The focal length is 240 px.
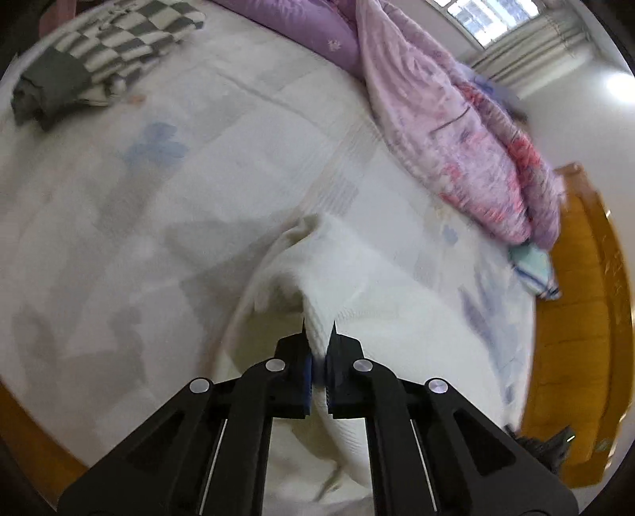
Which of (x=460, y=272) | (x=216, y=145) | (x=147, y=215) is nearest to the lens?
(x=147, y=215)

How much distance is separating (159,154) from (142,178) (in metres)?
0.038

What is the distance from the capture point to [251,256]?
0.267 meters

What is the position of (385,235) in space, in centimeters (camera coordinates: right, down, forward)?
(10.7, -3.3, 38.1)

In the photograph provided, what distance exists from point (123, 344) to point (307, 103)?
0.454 m

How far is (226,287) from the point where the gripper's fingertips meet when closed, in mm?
150

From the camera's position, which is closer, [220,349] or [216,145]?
[220,349]

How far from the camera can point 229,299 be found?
0.243 metres

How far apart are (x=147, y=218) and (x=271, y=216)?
0.490ft

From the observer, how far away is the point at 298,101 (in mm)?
370

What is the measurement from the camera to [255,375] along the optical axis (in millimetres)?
69

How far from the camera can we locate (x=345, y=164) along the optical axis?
38.0 cm

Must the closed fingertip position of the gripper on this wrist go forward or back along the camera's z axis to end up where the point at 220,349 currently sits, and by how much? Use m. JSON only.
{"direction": "forward", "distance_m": 0.088}

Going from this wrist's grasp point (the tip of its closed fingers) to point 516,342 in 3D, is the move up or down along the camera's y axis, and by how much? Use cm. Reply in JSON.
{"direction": "down", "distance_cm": 27.4}

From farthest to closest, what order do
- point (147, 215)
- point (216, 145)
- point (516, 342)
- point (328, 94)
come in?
point (516, 342) → point (328, 94) → point (216, 145) → point (147, 215)

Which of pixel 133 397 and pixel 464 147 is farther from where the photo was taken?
pixel 464 147

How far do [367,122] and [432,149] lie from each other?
162 mm

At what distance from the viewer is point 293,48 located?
421 millimetres

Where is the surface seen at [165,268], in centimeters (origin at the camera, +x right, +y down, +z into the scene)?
(-15.8, 1.3, 21.6)

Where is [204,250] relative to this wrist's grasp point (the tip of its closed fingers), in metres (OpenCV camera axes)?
(-0.122, -0.040, 0.111)

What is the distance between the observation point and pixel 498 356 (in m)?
0.514

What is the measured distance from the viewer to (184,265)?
22.7 centimetres

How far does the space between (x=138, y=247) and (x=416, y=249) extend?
1.384 ft

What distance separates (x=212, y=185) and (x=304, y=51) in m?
0.454

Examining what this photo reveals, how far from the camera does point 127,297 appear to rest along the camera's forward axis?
0.187 meters

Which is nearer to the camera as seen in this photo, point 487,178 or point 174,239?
point 174,239

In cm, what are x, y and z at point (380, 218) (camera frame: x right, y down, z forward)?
(10.0, -6.0, 38.5)
